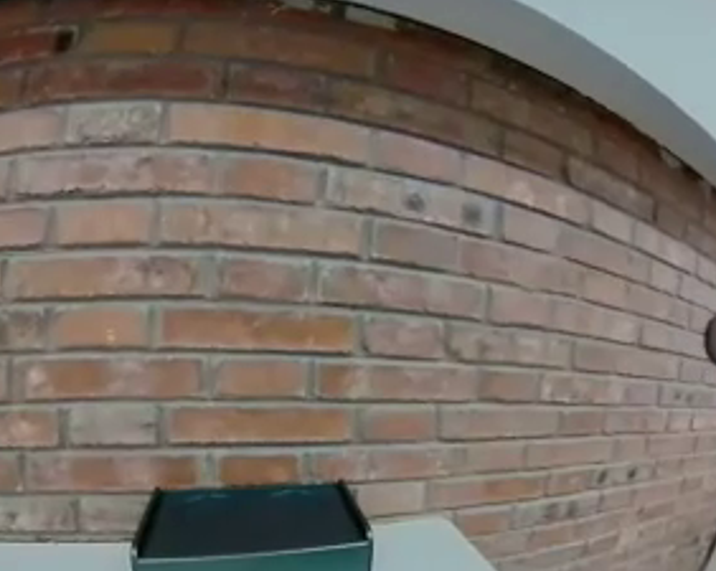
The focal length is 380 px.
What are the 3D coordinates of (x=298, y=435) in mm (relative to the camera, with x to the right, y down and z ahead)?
(-79, 185, 457)

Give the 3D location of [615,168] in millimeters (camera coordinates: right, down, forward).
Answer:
(438, -234, 628)

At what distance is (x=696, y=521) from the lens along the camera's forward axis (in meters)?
0.756

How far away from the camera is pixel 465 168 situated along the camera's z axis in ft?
1.768

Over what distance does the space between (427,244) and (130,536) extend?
0.549 m

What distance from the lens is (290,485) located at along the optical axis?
0.444 metres

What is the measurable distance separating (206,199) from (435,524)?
0.534 metres

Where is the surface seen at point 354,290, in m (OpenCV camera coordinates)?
(-0.005, 0.006, 0.487)

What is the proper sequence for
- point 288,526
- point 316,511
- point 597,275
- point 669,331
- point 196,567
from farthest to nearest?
point 669,331, point 597,275, point 316,511, point 288,526, point 196,567

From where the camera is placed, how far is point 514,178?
56.2cm

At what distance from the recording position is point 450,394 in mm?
518

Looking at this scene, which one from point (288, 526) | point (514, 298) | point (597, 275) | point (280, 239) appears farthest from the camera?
point (597, 275)

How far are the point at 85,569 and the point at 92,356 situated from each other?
25.6 centimetres

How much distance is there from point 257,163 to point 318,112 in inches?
3.85

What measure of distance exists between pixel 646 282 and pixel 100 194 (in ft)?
2.835

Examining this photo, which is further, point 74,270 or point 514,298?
point 514,298

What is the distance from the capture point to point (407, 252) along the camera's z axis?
20.04 inches

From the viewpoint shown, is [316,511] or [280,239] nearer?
[316,511]

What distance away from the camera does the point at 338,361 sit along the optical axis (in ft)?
1.564

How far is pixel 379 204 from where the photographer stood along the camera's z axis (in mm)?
502

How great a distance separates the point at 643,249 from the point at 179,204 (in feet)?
2.482

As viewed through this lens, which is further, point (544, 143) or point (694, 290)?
point (694, 290)

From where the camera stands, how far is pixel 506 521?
1.783ft
